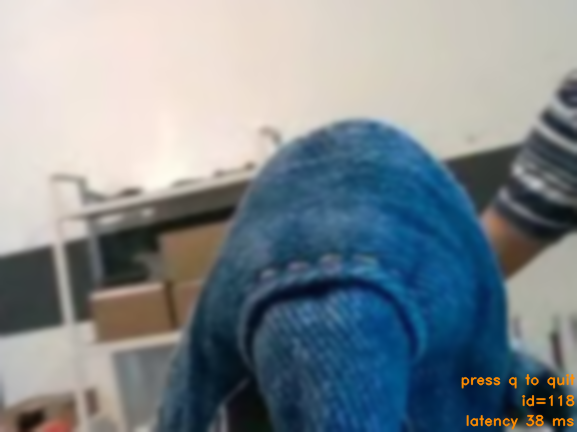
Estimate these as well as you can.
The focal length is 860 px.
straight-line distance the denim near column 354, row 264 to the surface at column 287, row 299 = 8 millimeters
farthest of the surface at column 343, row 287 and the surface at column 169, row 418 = the surface at column 169, row 418
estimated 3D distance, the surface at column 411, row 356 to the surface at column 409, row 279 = 10 millimeters
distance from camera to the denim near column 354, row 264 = 86 millimeters
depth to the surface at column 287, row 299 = 87 millimeters
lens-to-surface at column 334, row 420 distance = 73 millimeters
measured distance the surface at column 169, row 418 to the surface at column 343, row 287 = 59 millimeters
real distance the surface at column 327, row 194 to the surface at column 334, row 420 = 34 millimeters
